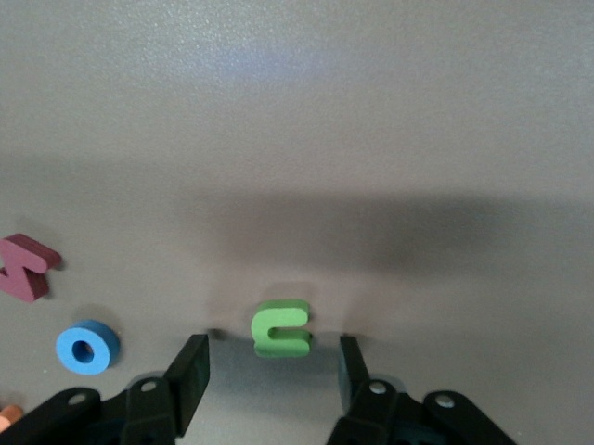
**Estimate, in the real 3D scene, the distance from the point at <408, 413> to the point at <449, 27>. I need it in centimetres. A rough figure will do. Digits only.**
13

**Is the point at <449, 27> more distant from the camera than 6 cm? Yes or no?**
yes

**How far away from the viewer does the point at <408, 413> sit in centimetres? A rough figure will do. Digits only.**
11

